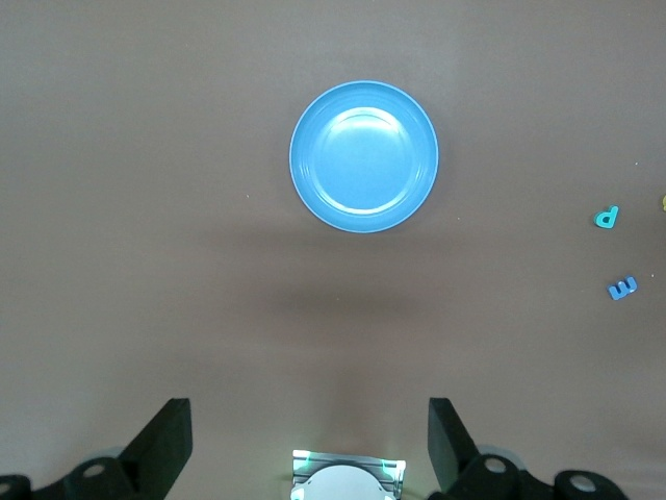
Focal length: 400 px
Estimate the distance from the camera to the point at (43, 327). 64.9 cm
Estimate the distance from the camera to the point at (586, 339). 61.4 cm
Estimate the distance from the camera to the point at (270, 53). 52.4 cm
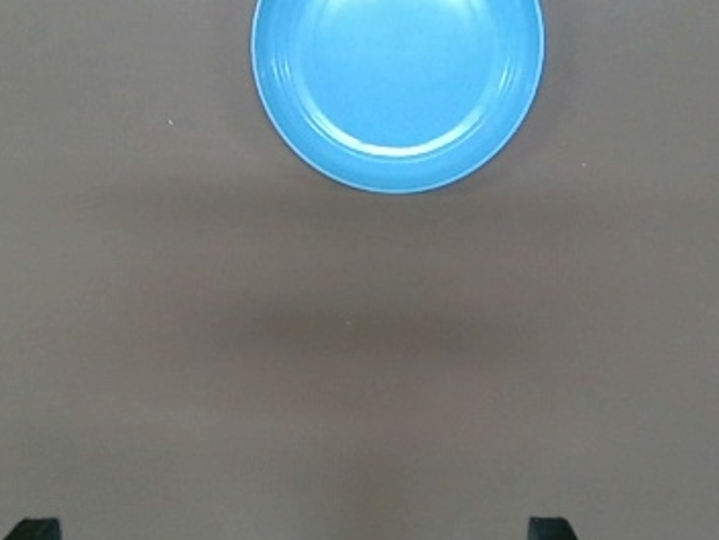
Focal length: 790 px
Estimate the distance from the camera to the point at (64, 243). 60.1 cm
Estimate the distance from the camera to the point at (555, 100). 55.9 cm
Estimate the distance from the camera to the point at (74, 396). 64.0 cm
